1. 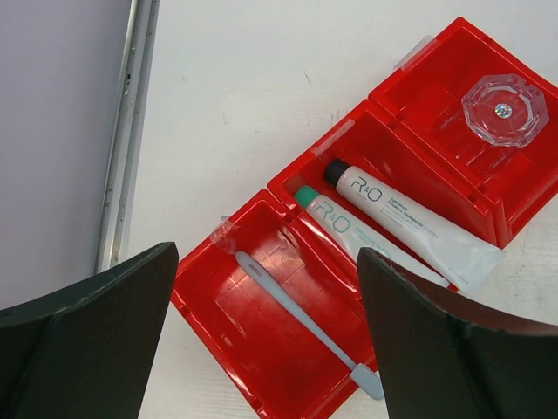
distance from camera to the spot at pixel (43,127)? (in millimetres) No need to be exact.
Approximately 346 mm.
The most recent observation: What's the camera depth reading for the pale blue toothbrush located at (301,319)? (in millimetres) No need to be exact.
Approximately 308 mm.
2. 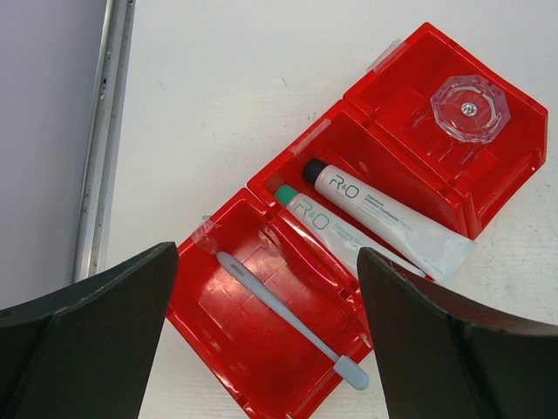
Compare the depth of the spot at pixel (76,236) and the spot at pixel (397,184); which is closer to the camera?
The spot at pixel (397,184).
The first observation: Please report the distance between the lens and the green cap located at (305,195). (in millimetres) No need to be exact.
Approximately 332 mm.
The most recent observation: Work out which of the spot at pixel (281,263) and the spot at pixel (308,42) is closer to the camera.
The spot at pixel (281,263).
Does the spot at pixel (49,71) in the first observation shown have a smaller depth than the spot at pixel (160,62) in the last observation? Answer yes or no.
Yes.
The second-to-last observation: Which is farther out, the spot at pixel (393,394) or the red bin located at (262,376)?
The red bin located at (262,376).
